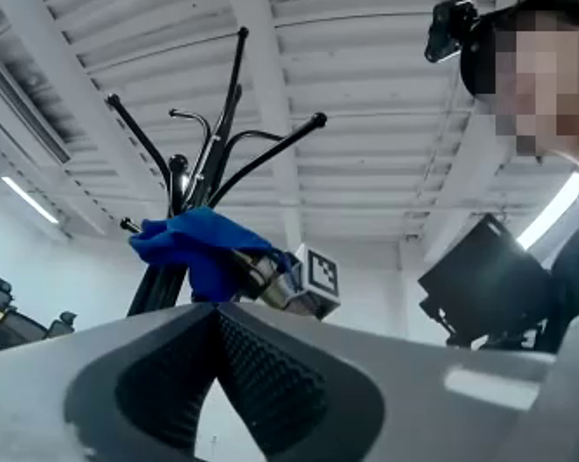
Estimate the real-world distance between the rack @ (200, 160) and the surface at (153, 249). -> In the real scene, the rack @ (200, 160) and the surface at (153, 249) are separated by 0.6 ft, point to point.
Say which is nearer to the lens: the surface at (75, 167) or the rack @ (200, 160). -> Weighing the surface at (75, 167) against the rack @ (200, 160) for camera distance, the nearer is the rack @ (200, 160).
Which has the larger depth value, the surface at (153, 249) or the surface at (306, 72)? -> Between the surface at (153, 249) and the surface at (306, 72), the one lying at greater depth is the surface at (306, 72).
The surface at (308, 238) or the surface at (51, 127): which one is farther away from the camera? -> In this photo, of the surface at (308, 238) and the surface at (51, 127), the more distant one is the surface at (308, 238).
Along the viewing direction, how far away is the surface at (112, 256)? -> The surface at (112, 256) has a depth from the camera of 12.4 ft.
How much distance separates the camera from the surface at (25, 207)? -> From the viewpoint of this photo, the surface at (25, 207) is 10.2 ft away.
